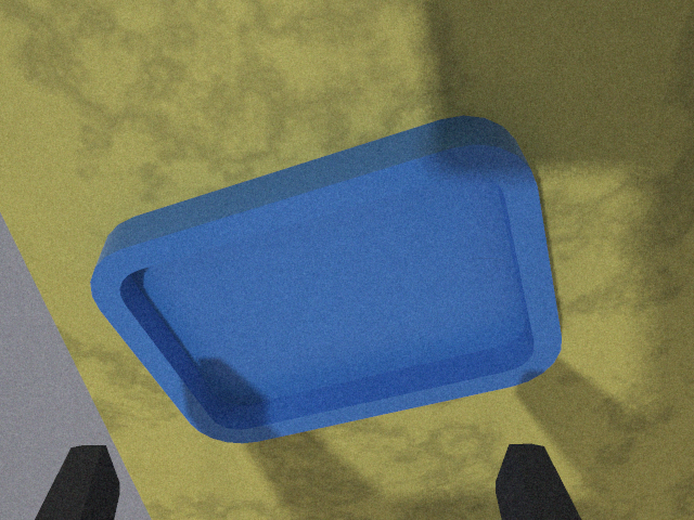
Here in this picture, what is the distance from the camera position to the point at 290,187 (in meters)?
0.119

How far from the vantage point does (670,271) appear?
0.147 m

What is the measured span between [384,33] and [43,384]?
0.128 meters

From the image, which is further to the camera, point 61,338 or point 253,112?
point 61,338

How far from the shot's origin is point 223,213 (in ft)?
0.393

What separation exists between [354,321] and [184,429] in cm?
6.6

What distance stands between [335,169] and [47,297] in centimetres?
7.7

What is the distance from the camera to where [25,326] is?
0.153 meters

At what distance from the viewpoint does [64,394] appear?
0.170 meters

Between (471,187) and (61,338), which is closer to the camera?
(471,187)

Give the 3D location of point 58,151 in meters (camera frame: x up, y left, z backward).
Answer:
(0.021, 0.056, -0.120)

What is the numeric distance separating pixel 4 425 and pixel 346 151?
0.434 ft

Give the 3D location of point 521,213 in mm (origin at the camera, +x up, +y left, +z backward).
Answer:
(9, -33, -122)

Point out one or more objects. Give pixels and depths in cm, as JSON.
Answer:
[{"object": "tray", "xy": [341, 285], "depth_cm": 14.2}]

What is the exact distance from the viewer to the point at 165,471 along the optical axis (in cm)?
19.2

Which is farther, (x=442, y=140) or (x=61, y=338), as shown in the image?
(x=61, y=338)

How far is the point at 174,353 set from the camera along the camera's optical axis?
0.148 m

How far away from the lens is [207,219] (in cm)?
12.0
